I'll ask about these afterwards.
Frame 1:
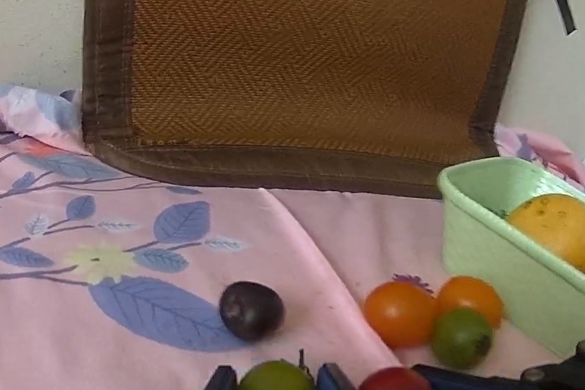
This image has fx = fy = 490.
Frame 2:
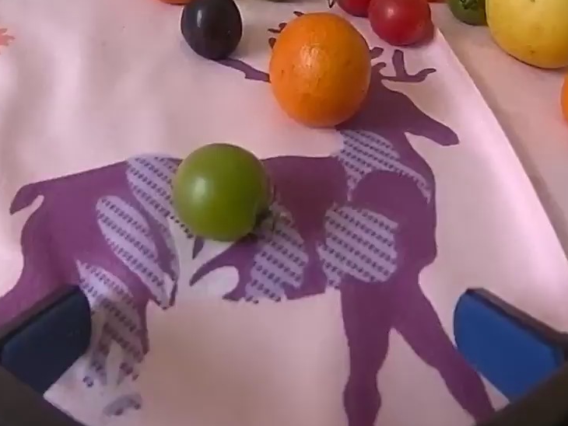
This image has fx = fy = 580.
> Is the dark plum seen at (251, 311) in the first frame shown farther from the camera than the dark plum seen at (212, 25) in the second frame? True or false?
false
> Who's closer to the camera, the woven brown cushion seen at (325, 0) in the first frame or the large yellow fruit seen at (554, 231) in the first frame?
the large yellow fruit
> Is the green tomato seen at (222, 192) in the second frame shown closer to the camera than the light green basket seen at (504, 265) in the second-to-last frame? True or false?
true
